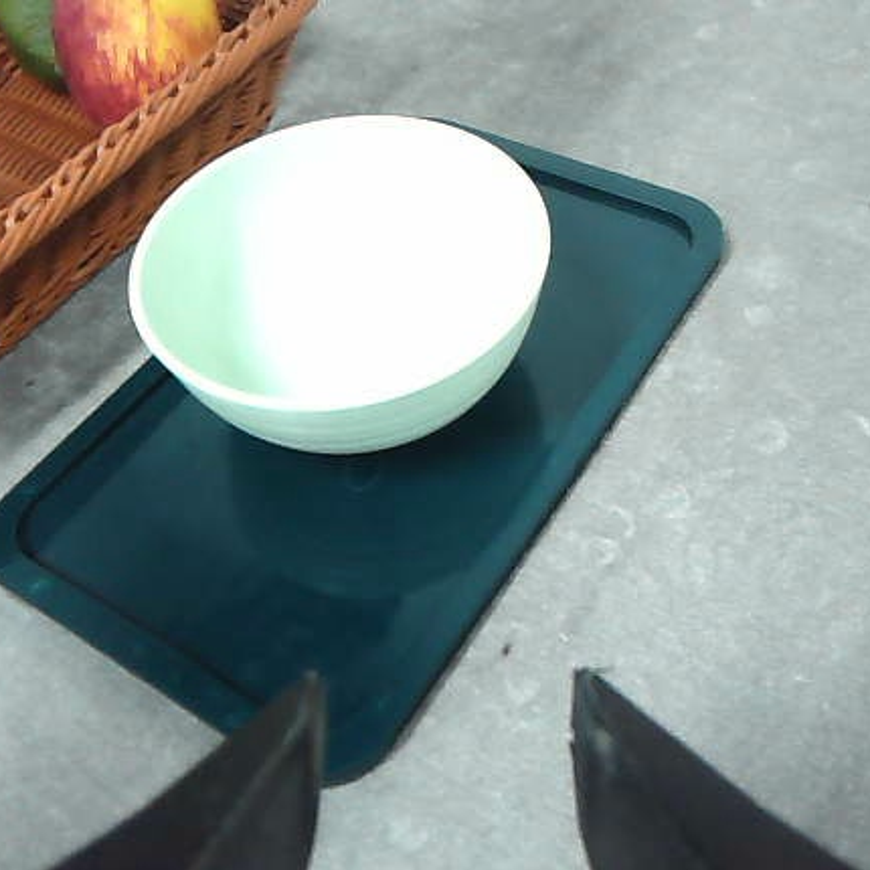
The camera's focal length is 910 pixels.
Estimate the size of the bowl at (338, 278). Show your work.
Real span ≈ 12.8 cm
Edges: (130, 284), (541, 284)
Apparent span = 541 − 130 = 411 px
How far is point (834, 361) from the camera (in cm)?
32.8
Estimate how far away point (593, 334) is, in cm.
34.0
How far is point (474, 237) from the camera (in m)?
0.33
